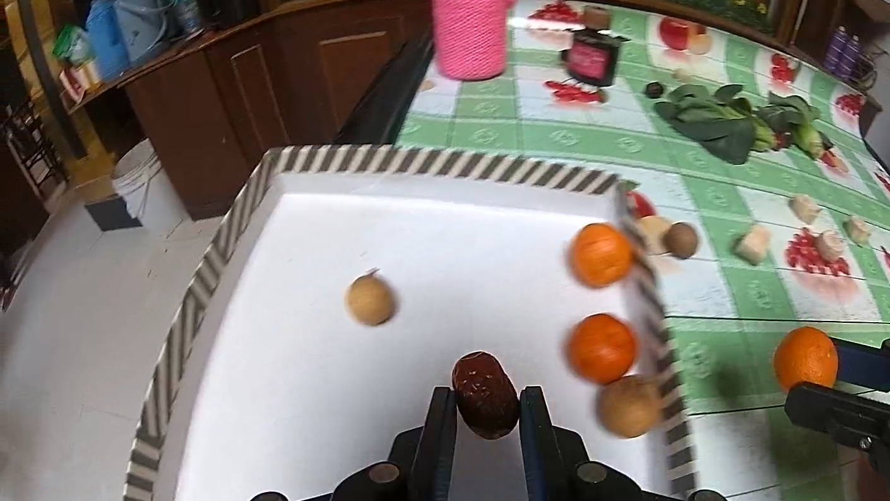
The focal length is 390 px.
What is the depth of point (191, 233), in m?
1.25
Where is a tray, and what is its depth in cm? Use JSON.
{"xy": [434, 162], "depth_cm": 21.8}
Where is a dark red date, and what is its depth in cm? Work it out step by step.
Pixel: (484, 393)
Edge pixels: (464, 355), (504, 435)
Size in the image = √((504 − 464)² + (435 − 355)²) = 89 px
Physical size ≈ 2.9 cm
Depth = focal length × physical size / size in the image = 390 × 2.9 / 89 = 12.7 cm
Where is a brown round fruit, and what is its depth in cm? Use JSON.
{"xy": [682, 239], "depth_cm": 22.1}
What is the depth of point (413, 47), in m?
0.42
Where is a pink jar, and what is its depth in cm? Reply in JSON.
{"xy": [470, 2], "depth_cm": 29.0}
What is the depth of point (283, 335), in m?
0.18
